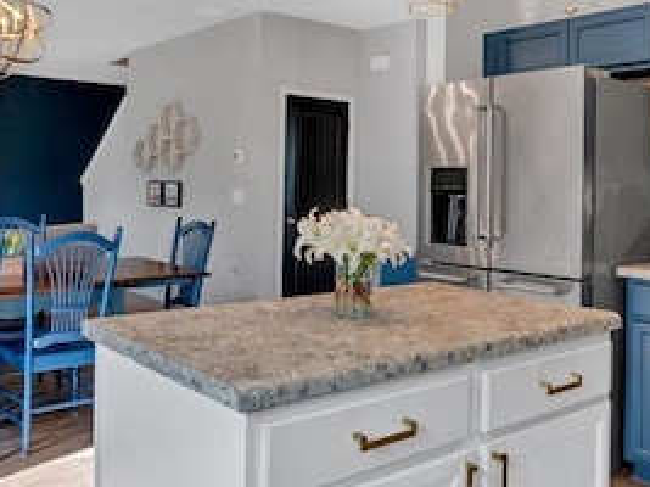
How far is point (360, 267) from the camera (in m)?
1.765
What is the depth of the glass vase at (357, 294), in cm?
179.4
